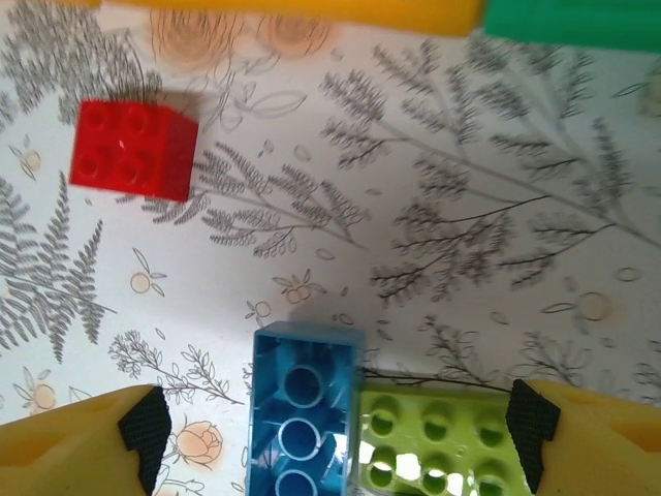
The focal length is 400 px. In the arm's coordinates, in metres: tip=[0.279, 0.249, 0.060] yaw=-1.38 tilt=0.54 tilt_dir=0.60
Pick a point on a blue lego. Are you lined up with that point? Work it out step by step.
Blue lego: at (306, 364)
Going straight down, the gripper lands at: (360, 368)
Offset right in the image ≈ -0.016 m
Offset up in the image ≈ 0.002 m
Image right, in the arm's axes = (cos(yaw), sin(yaw)) = (cos(-1.38), sin(-1.38)) = (0.190, -0.982)
Image up, in the arm's axes = (-sin(yaw), cos(yaw)) = (0.982, 0.190)
Move = offset right * image right + offset up * image up = -0.016 * (0.190, -0.982) + 0.002 * (0.982, 0.190) = (-0.001, 0.016) m
New position = tip + move = (0.279, 0.249) + (-0.001, 0.016) = (0.278, 0.265) m
Length of the move = sqrt((-0.001)^2 + 0.016^2) = 0.016 m
Lined up (within 0.02 m)? 0.016 < 0.02, so yes
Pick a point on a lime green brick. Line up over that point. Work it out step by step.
Lime green brick: at (430, 441)
Going straight down, the gripper lands at: (360, 368)
Offset right in the image ≈ 0.020 m
Offset up in the image ≈ -0.021 m
Image right, in the arm's axes = (cos(yaw), sin(yaw)) = (cos(-1.38), sin(-1.38)) = (0.190, -0.982)
Image up, in the arm's axes = (-sin(yaw), cos(yaw)) = (0.982, 0.190)
Move = offset right * image right + offset up * image up = 0.020 * (0.190, -0.982) + (-0.021) * (0.982, 0.190) = (-0.017, -0.024) m
New position = tip + move = (0.279, 0.249) + (-0.017, -0.024) = (0.262, 0.225) m
Length of the move = sqrt((-0.017)^2 + (-0.024)^2) = 0.029 m
Lined up already (within 0.02 m)? 0.029 >= 0.02, so no
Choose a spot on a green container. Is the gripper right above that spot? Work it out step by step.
Green container: at (623, 25)
Going straight down, the gripper lands at: (360, 368)
Offset right in the image ≈ 0.067 m
Offset up in the image ≈ 0.086 m
Image right, in the arm's axes = (cos(yaw), sin(yaw)) = (cos(-1.38), sin(-1.38)) = (0.190, -0.982)
Image up, in the arm's axes = (-sin(yaw), cos(yaw)) = (0.982, 0.190)
Move = offset right * image right + offset up * image up = 0.067 * (0.190, -0.982) + 0.086 * (0.982, 0.190) = (0.097, -0.049) m
New position = tip + move = (0.279, 0.249) + (0.097, -0.049) = (0.376, 0.200) m
Length of the move = sqrt(0.097^2 + (-0.049)^2) = 0.109 m
Lined up (within 0.02 m)? 0.109 >= 0.02, so no
